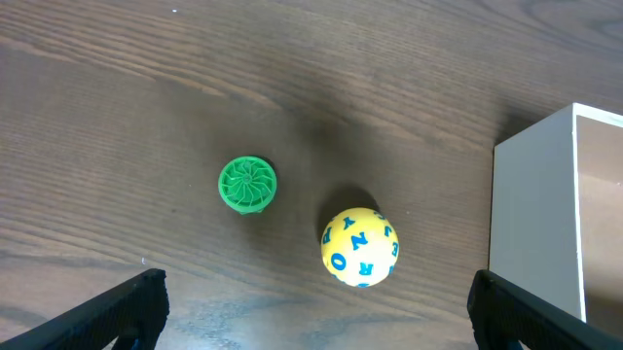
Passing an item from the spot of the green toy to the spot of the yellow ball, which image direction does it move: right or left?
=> right
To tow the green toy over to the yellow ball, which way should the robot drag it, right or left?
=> right
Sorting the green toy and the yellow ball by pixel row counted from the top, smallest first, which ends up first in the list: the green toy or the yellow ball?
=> the green toy
